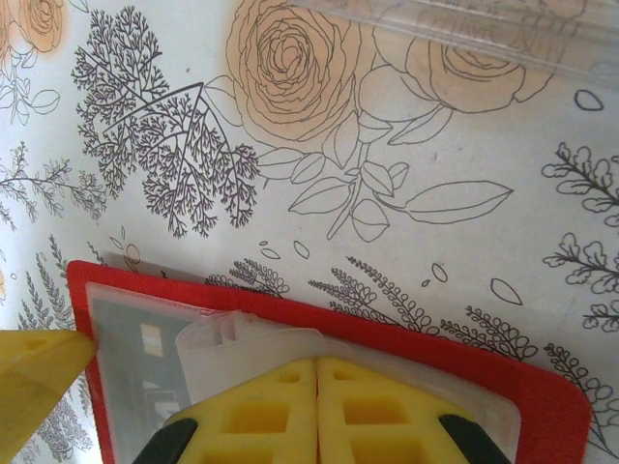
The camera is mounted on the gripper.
Which one is deeper in the image, pixel (97, 224) or the floral desk at (435, 145)?
pixel (97, 224)
Which one is deeper in the image, pixel (291, 194) or the red card holder at (527, 387)?
pixel (291, 194)
Which one is deeper in the image, pixel (500, 231) or pixel (3, 202)?
pixel (3, 202)
Range to pixel (433, 256), in centimeters? No need to be exact.
around 8cm
